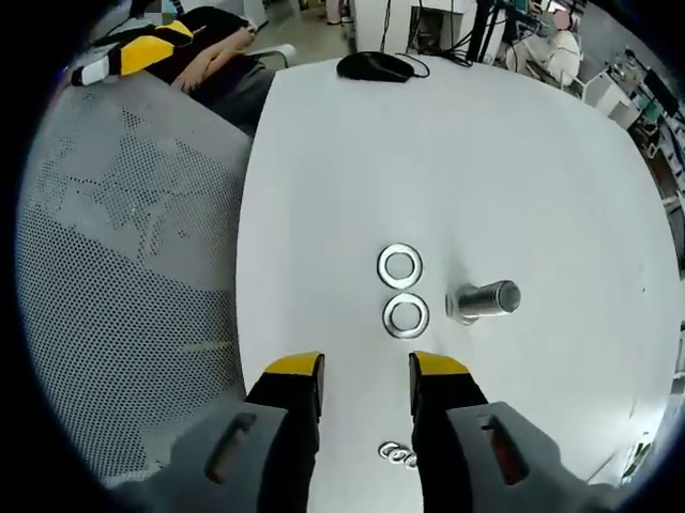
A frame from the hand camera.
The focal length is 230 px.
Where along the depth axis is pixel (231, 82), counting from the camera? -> The camera is 50.2 cm from pixel (231, 82).
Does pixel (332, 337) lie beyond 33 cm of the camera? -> nope
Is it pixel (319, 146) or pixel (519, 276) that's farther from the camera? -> It would be pixel (319, 146).
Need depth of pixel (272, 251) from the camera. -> It's 19.0 cm away.
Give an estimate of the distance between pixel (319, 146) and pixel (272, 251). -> Around 12.3 cm.
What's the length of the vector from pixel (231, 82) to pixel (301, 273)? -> It's about 77.1 cm.
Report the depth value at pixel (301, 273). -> It's about 18.3 cm away.
